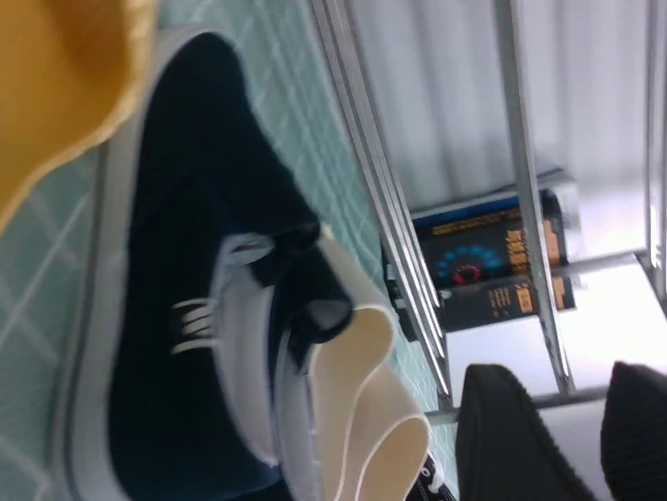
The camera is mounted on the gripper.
estimated 3D distance, the spot at pixel (636, 404) to the spot at pixel (212, 147) - 9.5 inches
navy shoe position in the image - (184, 209)
